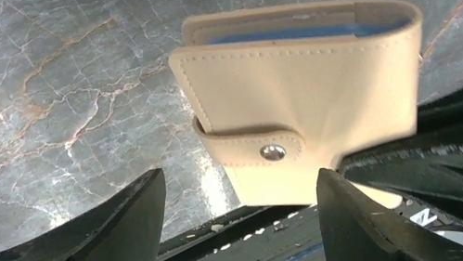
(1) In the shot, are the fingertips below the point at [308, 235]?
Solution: no
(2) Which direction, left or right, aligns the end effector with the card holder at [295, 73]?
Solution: right
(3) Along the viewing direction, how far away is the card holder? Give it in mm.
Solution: 126
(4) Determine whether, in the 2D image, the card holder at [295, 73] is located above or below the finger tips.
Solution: above
